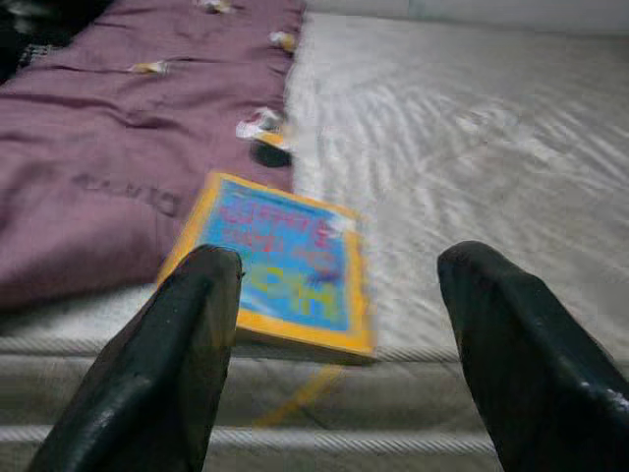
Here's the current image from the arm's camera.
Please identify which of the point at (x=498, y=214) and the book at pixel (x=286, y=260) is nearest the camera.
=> book at pixel (x=286, y=260)
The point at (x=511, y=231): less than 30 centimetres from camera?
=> No.
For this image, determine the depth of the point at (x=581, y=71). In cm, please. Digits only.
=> 99.3
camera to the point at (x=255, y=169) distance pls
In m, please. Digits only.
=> 0.463
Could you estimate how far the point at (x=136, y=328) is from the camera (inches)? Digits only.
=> 2.5
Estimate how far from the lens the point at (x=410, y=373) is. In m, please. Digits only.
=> 0.302
